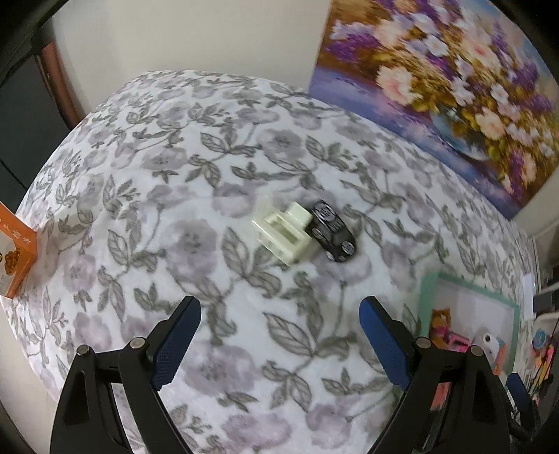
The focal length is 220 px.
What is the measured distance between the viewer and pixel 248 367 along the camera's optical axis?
17.4 cm

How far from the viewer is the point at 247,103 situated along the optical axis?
320 millimetres

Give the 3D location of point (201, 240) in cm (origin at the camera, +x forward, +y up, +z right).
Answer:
(21.7, 0.0, -8.1)

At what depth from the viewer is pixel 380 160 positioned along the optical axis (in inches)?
11.56

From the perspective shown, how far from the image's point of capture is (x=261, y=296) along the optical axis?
202 millimetres

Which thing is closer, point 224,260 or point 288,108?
point 224,260

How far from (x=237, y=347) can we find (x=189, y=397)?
0.08 m

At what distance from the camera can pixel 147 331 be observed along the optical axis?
6.83 inches

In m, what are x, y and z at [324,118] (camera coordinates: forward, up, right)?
(0.320, 0.208, 0.078)

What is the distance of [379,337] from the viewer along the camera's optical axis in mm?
85

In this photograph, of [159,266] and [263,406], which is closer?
[263,406]

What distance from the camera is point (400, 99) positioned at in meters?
0.28

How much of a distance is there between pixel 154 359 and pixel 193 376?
13.9cm

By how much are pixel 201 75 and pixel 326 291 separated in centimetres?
51.3

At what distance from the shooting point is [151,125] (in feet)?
0.93

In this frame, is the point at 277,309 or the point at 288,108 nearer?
the point at 277,309

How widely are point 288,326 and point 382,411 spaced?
0.507 ft

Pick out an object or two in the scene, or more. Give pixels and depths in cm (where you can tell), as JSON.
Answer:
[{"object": "orange box", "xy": [16, 251]}, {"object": "black toy car", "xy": [333, 231], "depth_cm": 20.8}, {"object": "cream plastic block", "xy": [284, 231], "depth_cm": 20.4}, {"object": "flowered cloth", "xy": [196, 168], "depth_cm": 25.3}, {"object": "tray", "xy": [432, 290], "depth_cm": 19.2}]
